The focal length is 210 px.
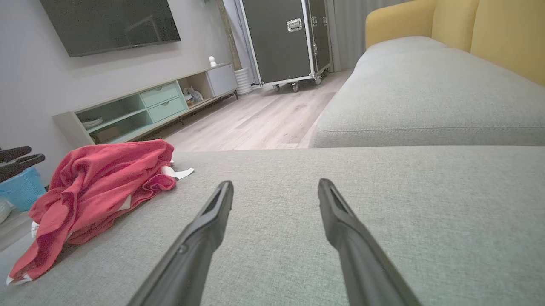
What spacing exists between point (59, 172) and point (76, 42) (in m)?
2.07

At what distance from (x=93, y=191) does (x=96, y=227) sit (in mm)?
51

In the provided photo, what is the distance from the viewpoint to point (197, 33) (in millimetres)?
2733

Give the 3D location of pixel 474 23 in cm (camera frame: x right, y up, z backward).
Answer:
(103.0, 75.4, -100.8)

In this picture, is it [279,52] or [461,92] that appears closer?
[461,92]

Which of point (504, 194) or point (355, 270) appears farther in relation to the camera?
point (504, 194)

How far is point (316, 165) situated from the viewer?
0.32 m

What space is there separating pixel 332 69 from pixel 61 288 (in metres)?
3.59

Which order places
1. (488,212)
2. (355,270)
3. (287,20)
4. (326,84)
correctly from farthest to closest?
(326,84), (287,20), (488,212), (355,270)

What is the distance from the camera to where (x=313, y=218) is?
218 mm

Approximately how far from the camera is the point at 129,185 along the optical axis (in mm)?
313

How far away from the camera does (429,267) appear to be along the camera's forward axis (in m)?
0.15

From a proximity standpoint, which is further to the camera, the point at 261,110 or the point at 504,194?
the point at 261,110

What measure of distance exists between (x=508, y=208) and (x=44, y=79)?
2477mm

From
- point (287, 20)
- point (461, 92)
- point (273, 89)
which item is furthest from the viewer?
point (273, 89)

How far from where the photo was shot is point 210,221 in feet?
0.26

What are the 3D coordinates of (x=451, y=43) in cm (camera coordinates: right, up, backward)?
(112.6, 79.5, -126.7)

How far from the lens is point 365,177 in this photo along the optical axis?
0.26 m

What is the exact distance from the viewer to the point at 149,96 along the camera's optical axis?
1.92 meters

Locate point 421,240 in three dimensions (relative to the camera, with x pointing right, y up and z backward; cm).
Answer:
(12.2, -5.8, -16.9)

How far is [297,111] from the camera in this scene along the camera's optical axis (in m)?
1.89

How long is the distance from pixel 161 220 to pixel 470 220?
1.103ft

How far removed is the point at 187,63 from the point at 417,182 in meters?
3.02
